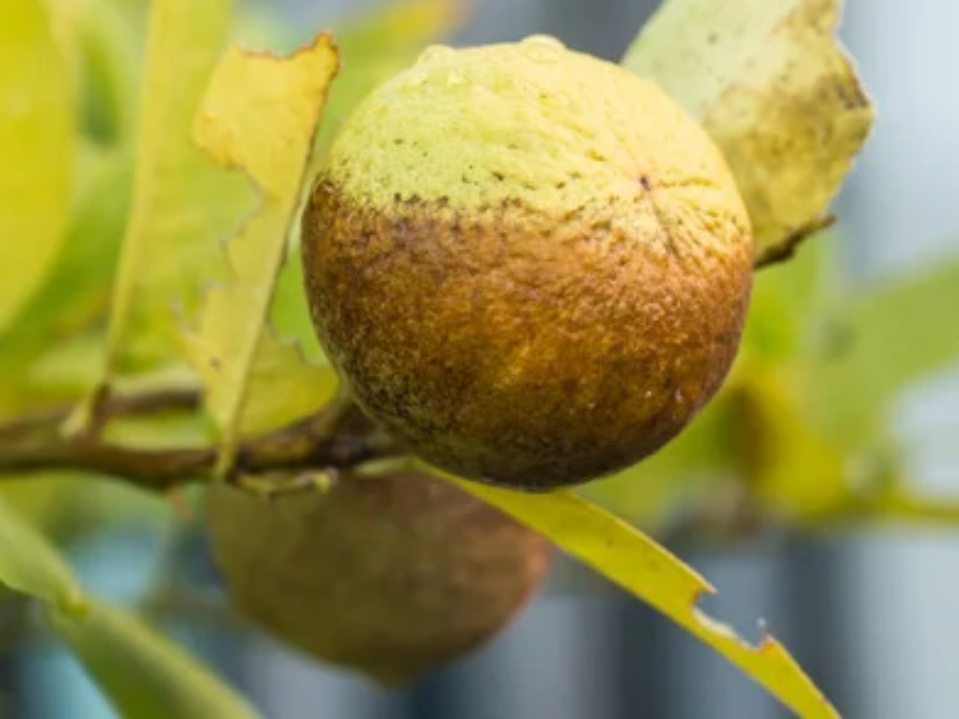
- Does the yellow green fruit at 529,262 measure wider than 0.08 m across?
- no
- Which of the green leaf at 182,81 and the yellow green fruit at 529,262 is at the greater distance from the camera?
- the green leaf
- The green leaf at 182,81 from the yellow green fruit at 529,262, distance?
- 0.074 m
